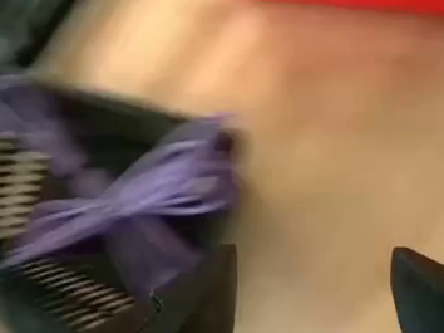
Along where the gripper points, the separation between its tips and the black basket at (23, 223) is 12.7 cm.
In the photo, the black basket at (23, 223) is found to the left of the gripper.
